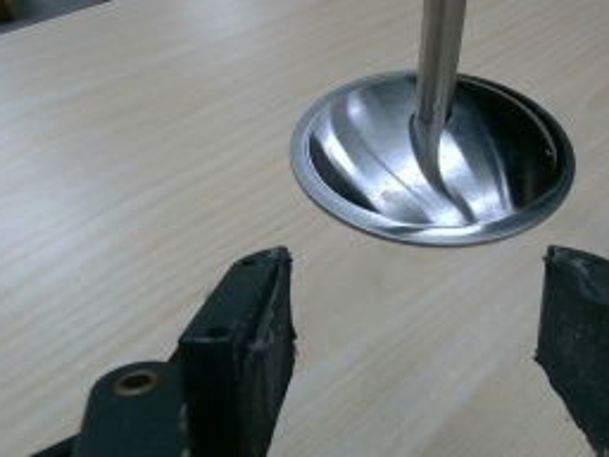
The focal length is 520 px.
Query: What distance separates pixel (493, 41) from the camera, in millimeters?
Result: 366 mm
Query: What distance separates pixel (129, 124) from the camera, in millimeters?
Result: 315 mm
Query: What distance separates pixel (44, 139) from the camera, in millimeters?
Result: 310 mm
